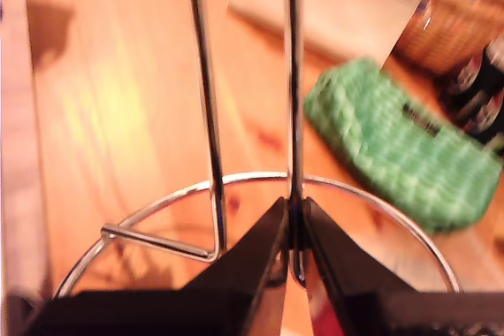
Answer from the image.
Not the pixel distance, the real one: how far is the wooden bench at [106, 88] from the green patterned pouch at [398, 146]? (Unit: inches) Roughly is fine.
12 in
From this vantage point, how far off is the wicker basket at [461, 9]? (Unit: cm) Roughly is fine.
51 cm
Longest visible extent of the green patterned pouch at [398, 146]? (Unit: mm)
213 mm
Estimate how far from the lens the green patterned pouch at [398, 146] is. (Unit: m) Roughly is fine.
0.44 m
